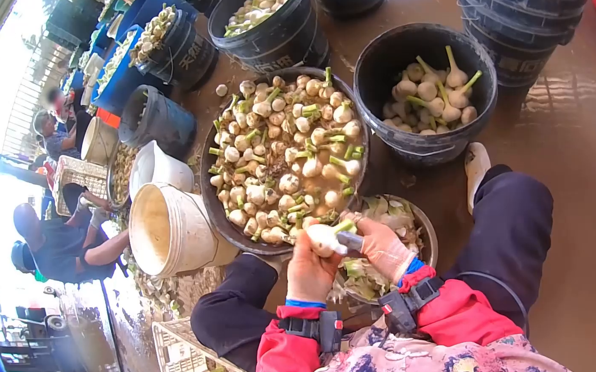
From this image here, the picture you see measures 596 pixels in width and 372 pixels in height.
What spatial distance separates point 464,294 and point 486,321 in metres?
0.05

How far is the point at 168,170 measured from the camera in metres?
1.15

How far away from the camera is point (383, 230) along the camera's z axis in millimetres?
417

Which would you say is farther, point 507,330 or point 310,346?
point 310,346

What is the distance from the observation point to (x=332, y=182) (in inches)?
29.31

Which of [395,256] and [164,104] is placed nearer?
[395,256]

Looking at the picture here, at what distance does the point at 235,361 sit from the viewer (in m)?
0.47

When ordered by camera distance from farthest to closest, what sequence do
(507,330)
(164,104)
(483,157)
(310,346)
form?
(164,104) → (483,157) → (310,346) → (507,330)

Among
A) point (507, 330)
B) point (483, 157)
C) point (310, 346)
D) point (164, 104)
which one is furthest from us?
point (164, 104)

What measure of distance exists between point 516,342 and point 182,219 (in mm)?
841

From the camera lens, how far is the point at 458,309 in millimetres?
288

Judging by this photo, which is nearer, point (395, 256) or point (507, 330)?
point (507, 330)

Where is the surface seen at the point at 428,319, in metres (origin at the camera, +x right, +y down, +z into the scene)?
(0.179, 0.200, 0.315)

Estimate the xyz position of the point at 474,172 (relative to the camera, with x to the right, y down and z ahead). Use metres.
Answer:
(0.513, -0.038, 0.646)

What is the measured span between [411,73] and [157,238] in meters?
1.10

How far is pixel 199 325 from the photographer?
50.9cm

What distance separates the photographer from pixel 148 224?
0.96 metres

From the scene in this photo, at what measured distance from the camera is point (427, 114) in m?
0.63

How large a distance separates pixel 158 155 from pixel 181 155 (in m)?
0.19

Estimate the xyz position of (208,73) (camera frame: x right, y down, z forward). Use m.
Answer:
(-0.558, -0.646, 1.393)

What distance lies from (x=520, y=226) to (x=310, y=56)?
33.33 inches

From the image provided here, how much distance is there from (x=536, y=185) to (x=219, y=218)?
2.948 ft

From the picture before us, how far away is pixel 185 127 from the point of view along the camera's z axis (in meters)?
1.27
